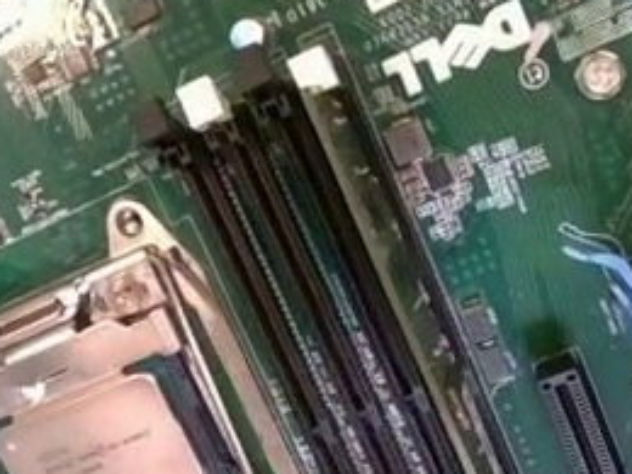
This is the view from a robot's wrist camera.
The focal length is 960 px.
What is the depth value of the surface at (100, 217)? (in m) about 0.197 m
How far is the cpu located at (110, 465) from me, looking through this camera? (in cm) about 19.8 cm
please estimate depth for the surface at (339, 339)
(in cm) about 18.9 cm
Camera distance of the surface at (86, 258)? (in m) about 0.200 m
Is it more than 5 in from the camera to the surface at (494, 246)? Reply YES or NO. YES
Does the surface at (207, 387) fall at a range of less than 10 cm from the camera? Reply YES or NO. NO
